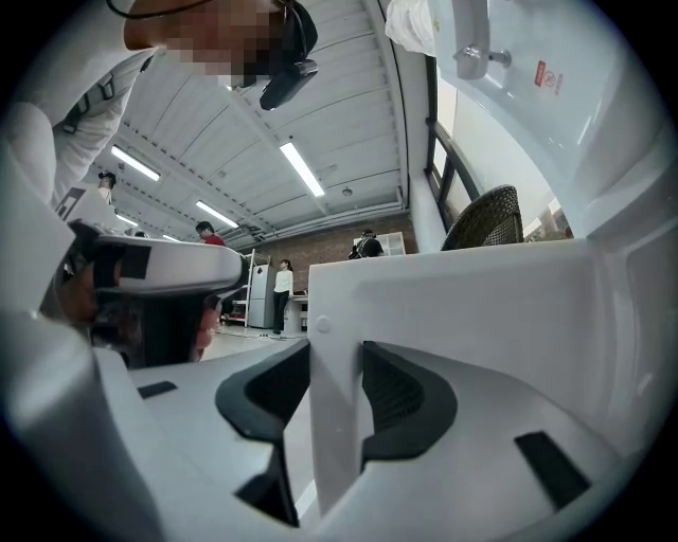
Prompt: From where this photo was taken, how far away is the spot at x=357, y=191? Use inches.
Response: About 125.9 inches

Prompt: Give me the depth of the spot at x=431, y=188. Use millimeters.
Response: About 2168 millimeters

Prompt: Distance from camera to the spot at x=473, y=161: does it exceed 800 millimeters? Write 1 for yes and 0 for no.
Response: 1

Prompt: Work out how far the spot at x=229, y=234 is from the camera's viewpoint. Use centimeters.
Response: About 428.5 centimeters

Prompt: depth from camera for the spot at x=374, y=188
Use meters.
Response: About 3.125 meters

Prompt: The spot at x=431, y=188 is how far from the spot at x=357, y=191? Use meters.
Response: About 1.534 meters

